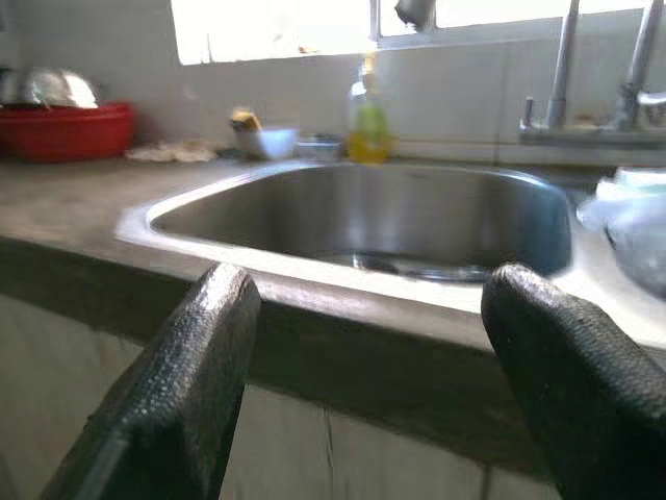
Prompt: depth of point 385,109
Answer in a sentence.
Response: The estimated depth of point 385,109 from the camera is 74.4 centimetres.

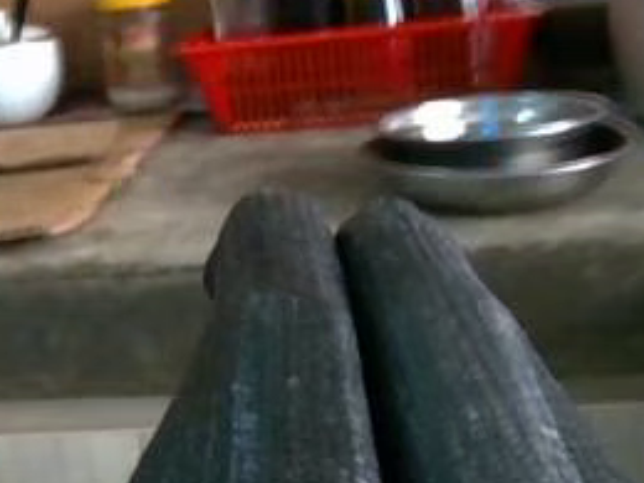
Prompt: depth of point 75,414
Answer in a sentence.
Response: The estimated depth of point 75,414 from the camera is 56.1 centimetres.

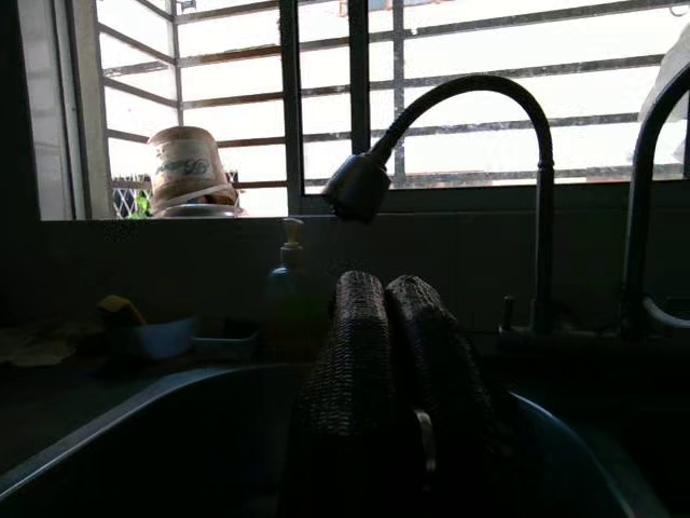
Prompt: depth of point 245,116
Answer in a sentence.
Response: The estimated depth of point 245,116 from the camera is 101.4 centimetres.

